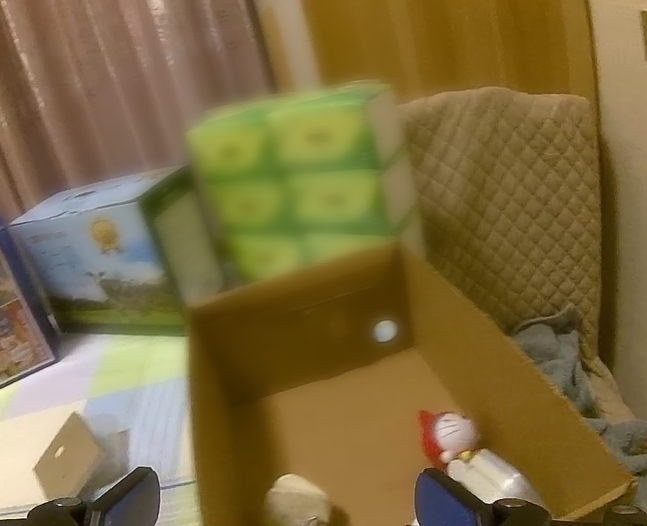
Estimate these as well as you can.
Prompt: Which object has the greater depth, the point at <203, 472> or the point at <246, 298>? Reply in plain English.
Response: Of the two, the point at <203, 472> and the point at <246, 298>, the farther is the point at <246, 298>.

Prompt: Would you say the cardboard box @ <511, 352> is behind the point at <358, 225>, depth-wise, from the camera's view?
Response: no

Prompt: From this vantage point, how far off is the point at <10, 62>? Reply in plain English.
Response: The point at <10, 62> sits 1289 millimeters from the camera.

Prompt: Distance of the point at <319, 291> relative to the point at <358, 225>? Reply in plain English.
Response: distance from the point at <358, 225> to the point at <319, 291> is roughly 154 millimeters

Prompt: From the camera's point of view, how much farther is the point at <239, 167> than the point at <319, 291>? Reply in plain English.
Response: In this image, the point at <239, 167> is behind the point at <319, 291> by roughly 167 millimeters.

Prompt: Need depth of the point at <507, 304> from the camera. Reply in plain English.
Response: The point at <507, 304> lies at roughly 845 millimeters from the camera.

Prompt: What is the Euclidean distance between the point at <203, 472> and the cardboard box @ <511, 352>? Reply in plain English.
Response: The distance of the point at <203, 472> from the cardboard box @ <511, 352> is about 209 millimeters.

